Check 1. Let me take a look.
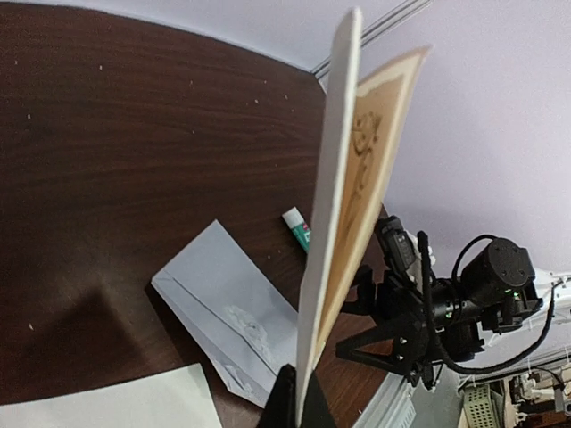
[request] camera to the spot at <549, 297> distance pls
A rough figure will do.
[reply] Looks like 0.29 metres.
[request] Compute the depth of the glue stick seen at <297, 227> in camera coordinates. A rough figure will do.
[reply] 0.42 metres or so.
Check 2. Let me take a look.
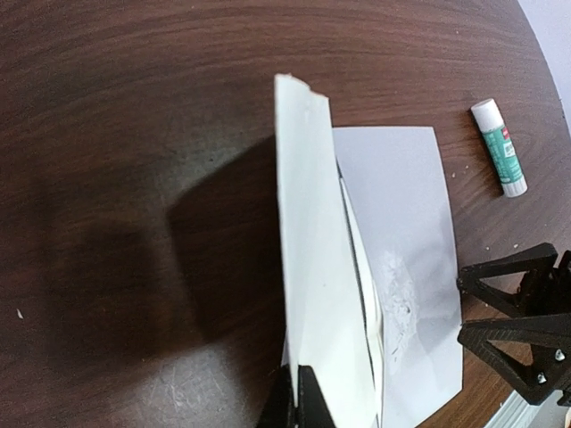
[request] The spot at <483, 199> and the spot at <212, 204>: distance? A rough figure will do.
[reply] approx 0.22 metres
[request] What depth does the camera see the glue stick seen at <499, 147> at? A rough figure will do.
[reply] Roughly 0.21 metres from the viewpoint.
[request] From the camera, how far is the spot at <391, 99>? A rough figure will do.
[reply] Close to 0.18 metres.
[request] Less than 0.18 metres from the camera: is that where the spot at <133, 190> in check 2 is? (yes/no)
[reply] yes
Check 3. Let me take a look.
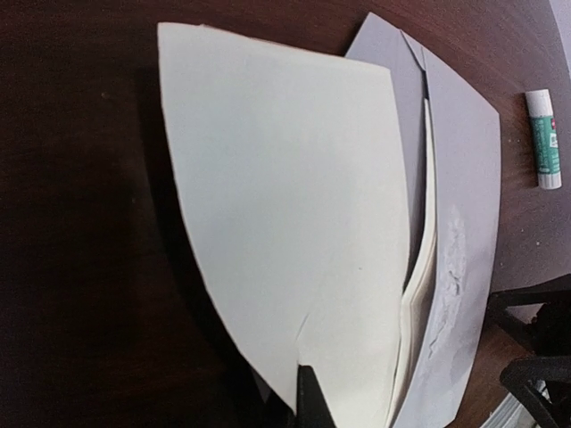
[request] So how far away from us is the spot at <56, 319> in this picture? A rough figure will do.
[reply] 0.06 metres, roughly.
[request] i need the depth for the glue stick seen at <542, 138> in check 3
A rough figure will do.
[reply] Somewhere near 0.19 metres.
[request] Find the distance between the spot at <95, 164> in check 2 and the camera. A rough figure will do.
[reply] Around 0.11 metres.
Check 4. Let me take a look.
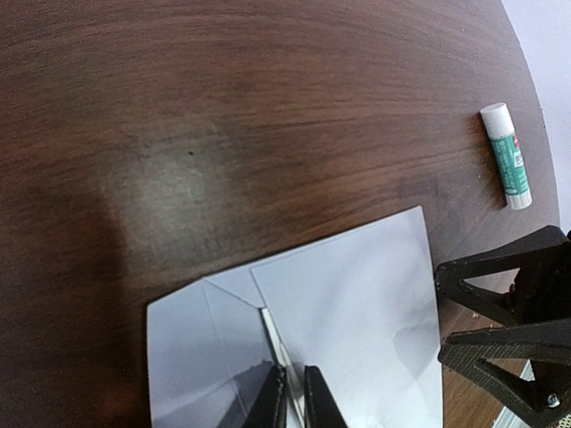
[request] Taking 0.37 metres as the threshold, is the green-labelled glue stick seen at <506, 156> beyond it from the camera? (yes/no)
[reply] no
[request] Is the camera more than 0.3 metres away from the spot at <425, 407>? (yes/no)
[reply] no
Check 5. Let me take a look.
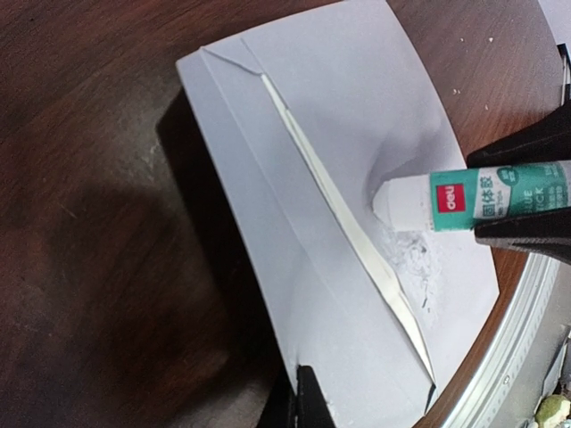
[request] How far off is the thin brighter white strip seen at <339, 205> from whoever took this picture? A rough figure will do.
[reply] Maybe 0.11 metres.
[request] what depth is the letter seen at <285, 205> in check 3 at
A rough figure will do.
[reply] The letter seen at <285, 205> in check 3 sits about 0.09 metres away.
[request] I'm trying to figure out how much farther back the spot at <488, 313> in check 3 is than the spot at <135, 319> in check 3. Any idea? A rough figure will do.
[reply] 0.10 metres farther.
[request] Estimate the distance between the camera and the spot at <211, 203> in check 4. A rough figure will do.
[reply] 0.09 metres.
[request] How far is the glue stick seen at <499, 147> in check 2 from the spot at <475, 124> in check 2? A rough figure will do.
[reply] Around 0.03 metres.
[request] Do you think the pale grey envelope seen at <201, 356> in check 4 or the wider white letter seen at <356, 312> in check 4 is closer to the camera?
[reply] That would be the pale grey envelope.
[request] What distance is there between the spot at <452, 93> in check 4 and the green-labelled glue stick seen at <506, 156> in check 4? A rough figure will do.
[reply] About 0.07 metres.
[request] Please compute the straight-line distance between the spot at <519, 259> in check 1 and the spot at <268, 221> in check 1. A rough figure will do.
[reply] 0.31 metres
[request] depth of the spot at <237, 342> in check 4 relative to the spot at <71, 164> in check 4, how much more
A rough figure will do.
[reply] Approximately 0.02 metres.
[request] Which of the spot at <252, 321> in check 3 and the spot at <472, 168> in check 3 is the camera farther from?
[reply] The spot at <472, 168> in check 3 is further away.
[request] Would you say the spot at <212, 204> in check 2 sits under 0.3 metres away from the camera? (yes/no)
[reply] yes
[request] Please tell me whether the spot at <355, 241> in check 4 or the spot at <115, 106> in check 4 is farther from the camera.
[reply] The spot at <355, 241> in check 4 is farther.
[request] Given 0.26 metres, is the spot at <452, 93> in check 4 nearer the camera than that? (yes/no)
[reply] yes
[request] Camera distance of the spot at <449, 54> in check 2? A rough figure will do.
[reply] Maybe 0.22 metres.
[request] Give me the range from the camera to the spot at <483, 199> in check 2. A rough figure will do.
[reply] I'd say 0.22 metres.
